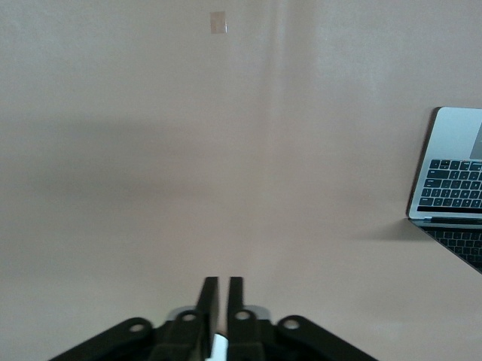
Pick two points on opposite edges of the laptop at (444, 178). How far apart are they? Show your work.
Physical size ~ 23.5 cm
Edges: (444, 107), (444, 246)
Apparent size = 246 - 107 = 139 px
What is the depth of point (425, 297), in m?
0.64
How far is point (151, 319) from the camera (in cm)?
62.7
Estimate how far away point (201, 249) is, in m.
0.57
